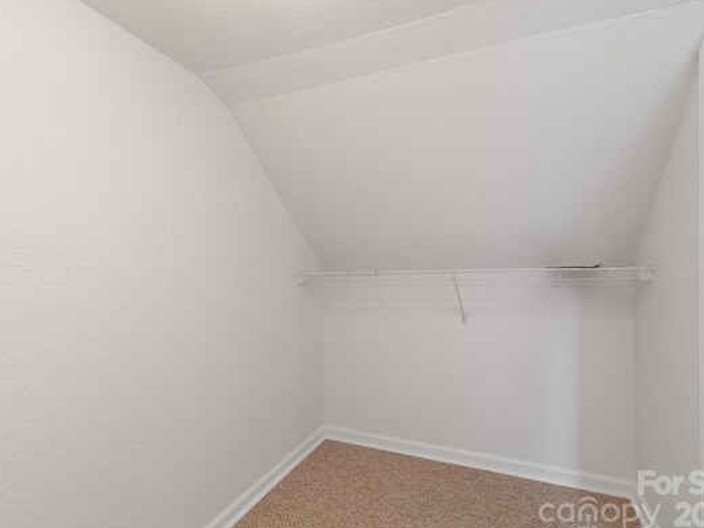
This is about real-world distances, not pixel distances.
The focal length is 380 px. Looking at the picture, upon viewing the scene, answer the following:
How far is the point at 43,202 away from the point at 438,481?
2.29 m

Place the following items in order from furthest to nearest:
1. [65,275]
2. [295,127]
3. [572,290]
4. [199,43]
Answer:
1. [572,290]
2. [295,127]
3. [199,43]
4. [65,275]

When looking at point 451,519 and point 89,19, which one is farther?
point 451,519

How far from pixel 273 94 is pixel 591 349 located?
7.07ft

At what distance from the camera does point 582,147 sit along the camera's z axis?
5.24 feet

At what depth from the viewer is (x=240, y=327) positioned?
1.92 meters

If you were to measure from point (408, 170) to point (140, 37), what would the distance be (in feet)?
4.06

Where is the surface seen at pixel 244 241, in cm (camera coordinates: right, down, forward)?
(-56, -12, 195)

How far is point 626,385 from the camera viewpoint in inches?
81.1

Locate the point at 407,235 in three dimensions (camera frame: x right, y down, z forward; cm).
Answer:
(32, -17, 223)

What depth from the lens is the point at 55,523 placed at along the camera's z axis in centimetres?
115

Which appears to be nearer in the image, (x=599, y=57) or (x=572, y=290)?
(x=599, y=57)

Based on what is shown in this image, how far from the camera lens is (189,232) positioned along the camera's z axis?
1620 mm

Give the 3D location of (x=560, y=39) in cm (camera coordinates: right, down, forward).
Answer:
(73, -78, 132)

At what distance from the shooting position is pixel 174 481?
5.07ft

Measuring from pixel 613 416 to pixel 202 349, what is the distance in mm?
2182

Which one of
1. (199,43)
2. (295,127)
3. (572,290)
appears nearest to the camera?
(199,43)

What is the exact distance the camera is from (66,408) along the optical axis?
46.5 inches

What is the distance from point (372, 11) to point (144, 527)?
2051 millimetres

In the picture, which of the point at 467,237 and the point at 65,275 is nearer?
the point at 65,275

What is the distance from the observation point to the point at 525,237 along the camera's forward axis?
2057 mm

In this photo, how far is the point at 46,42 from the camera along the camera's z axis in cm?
113

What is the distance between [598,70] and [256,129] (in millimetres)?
1482
